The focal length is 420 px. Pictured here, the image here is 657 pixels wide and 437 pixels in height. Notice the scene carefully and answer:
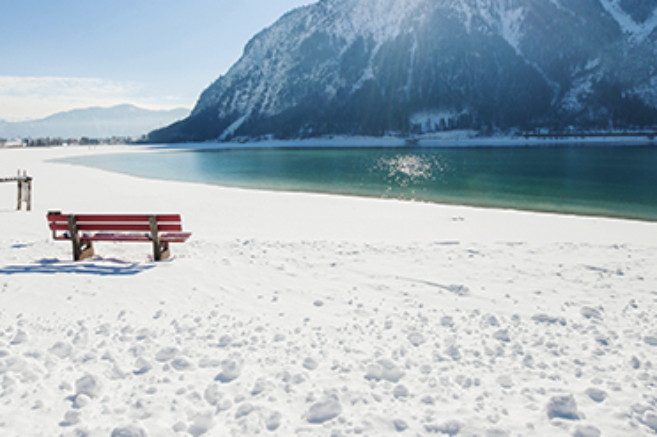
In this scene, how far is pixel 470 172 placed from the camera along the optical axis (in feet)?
156

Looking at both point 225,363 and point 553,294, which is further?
point 553,294

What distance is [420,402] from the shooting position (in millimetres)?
4710

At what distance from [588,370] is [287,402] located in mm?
3634

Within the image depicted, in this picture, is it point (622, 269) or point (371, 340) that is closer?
point (371, 340)

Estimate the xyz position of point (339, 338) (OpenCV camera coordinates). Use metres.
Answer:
(0.11, 1.65, 6.17)

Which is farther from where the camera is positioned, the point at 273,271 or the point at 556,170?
the point at 556,170

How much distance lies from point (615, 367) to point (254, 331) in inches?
181

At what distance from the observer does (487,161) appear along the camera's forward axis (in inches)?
2510

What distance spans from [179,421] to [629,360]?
5.44 m

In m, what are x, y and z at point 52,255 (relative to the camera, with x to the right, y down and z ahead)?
(-7.18, 0.93, 10.47)

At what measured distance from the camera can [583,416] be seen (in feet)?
15.1

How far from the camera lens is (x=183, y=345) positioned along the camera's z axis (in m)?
5.74

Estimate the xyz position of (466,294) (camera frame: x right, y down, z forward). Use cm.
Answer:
(249, 134, 818)

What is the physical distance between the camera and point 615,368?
221 inches

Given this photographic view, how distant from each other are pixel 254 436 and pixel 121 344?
8.80 ft

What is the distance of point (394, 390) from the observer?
4.89 m

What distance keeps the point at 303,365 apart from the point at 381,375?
36.9 inches

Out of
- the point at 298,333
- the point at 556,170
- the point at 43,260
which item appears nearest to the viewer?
the point at 298,333

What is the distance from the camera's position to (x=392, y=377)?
17.0 ft

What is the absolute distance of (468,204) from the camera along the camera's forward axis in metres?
25.9

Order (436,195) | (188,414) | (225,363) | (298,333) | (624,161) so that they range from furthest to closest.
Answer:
(624,161), (436,195), (298,333), (225,363), (188,414)

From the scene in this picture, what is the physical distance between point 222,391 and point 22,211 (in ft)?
64.6
